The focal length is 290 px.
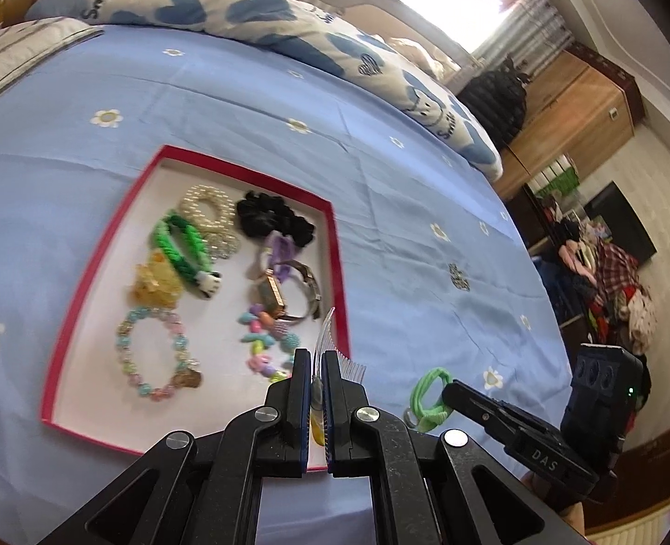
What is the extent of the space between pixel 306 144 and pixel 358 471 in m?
0.47

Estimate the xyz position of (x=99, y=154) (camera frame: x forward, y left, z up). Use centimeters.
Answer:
(22.0, 25.9, 13.8)

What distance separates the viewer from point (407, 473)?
0.05 metres

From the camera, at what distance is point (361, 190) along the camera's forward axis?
455mm

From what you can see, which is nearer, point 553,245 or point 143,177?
point 143,177

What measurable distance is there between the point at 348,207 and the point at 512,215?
211.9 cm

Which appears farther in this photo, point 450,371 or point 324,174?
point 324,174

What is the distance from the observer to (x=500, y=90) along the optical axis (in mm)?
1675

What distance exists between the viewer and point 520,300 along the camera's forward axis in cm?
63.9

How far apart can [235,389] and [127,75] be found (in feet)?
1.72

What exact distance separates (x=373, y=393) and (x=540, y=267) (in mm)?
2095

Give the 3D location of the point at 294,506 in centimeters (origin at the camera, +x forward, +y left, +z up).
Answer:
(15.5, 2.6, -16.8)

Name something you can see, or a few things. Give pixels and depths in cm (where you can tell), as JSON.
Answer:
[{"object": "clear hair comb", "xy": [348, 367]}, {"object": "red-rimmed box", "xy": [90, 384], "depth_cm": 12.7}, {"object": "heart-print quilt", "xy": [253, 12]}, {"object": "watch", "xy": [280, 296], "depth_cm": 23.2}, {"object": "black scrunchie", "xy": [271, 218], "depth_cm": 28.7}, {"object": "green braided bracelet", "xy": [183, 249]}]

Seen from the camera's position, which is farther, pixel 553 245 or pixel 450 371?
pixel 553 245

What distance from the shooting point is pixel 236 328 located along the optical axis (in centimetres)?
21.9

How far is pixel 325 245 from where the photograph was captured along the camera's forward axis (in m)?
0.32

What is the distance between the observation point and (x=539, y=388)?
0.46 m

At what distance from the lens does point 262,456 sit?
0.07m
